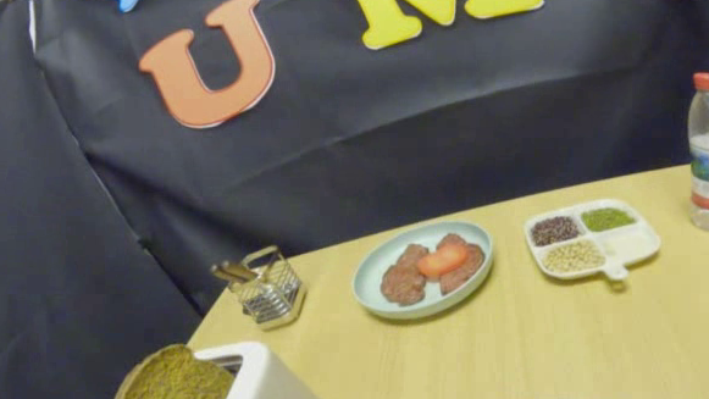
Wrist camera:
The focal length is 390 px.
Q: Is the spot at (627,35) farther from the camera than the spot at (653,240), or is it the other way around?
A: the spot at (627,35)
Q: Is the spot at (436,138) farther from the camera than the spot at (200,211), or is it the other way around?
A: the spot at (200,211)
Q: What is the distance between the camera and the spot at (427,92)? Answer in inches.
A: 28.7in
